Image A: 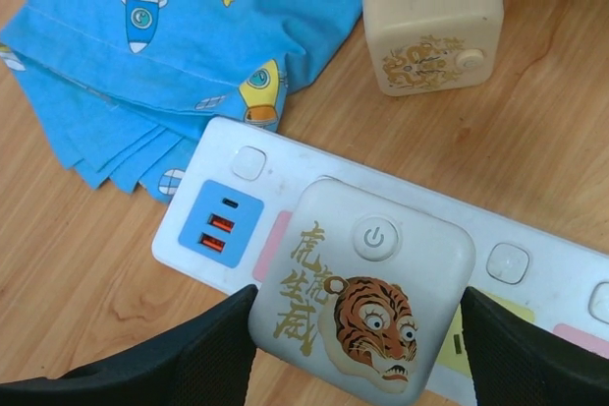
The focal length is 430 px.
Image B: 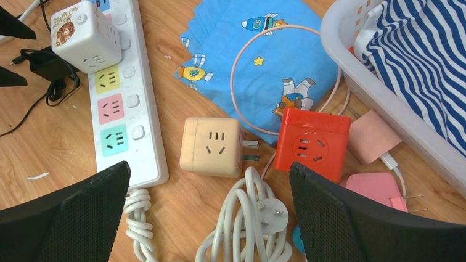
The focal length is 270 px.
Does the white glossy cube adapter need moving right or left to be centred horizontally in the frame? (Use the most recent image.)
right

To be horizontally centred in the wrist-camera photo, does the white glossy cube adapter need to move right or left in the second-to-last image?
left

